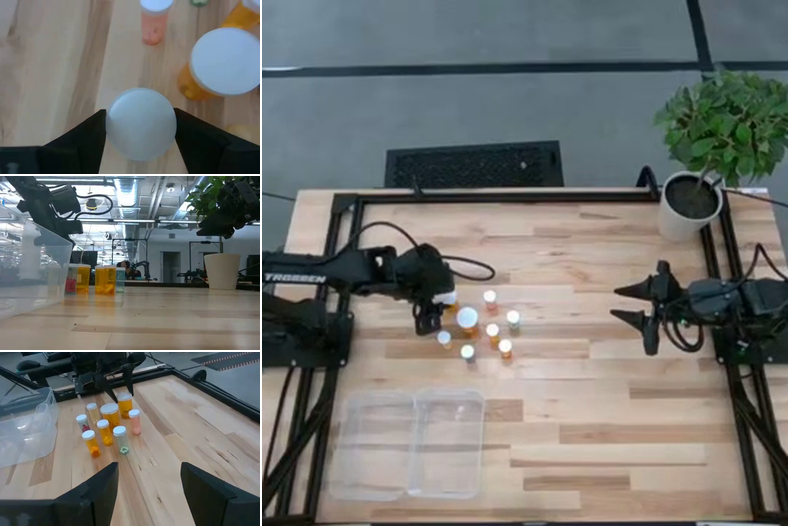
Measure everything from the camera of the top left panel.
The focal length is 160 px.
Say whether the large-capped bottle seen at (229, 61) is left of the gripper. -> No
